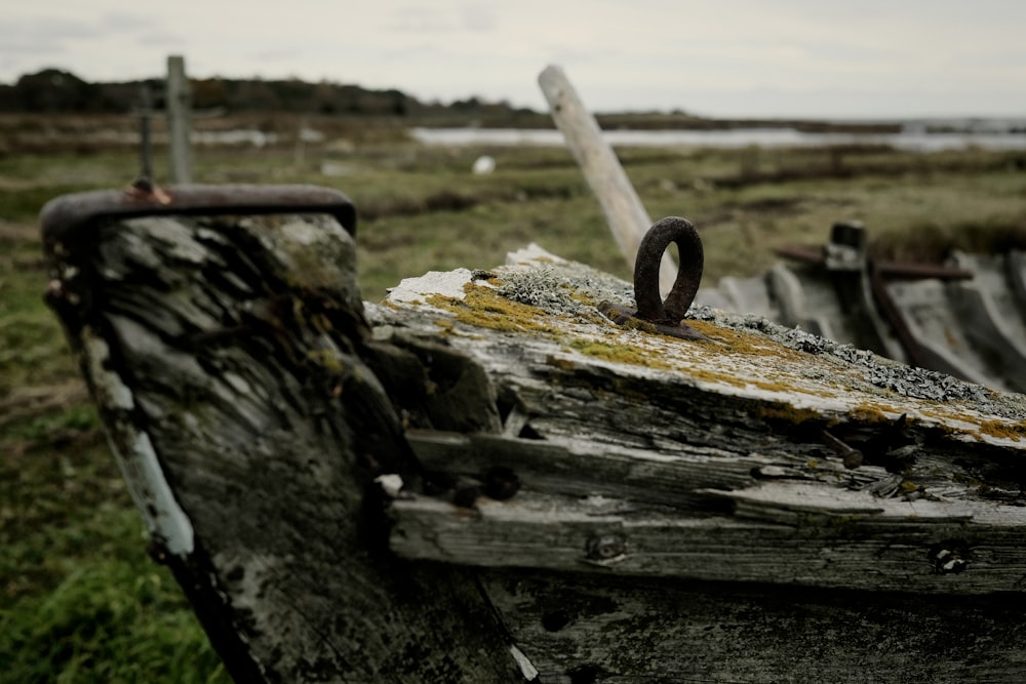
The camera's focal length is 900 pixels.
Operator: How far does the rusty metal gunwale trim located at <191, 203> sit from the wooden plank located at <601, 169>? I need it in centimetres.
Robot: Around 160.3 centimetres
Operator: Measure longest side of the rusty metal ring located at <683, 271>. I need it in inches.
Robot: Around 5.0 inches
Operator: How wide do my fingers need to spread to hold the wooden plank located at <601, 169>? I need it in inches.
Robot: Around 3.5 inches
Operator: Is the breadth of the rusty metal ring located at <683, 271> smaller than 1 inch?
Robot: No
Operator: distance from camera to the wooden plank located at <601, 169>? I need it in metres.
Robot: Around 2.194 metres
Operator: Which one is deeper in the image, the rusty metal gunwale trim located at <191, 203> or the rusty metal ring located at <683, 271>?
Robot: The rusty metal ring
